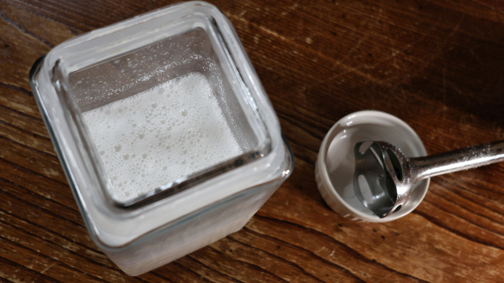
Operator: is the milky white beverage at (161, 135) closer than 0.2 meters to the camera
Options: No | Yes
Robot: No
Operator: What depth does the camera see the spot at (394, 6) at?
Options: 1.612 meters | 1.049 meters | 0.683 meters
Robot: 0.683 meters
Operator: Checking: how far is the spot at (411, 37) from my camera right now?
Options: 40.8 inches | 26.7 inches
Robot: 26.7 inches
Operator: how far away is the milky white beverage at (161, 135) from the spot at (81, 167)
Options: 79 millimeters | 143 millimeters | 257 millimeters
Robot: 79 millimeters
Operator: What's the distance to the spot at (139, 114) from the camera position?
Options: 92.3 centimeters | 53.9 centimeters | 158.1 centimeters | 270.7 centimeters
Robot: 53.9 centimeters
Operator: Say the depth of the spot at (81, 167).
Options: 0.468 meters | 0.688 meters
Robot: 0.468 meters
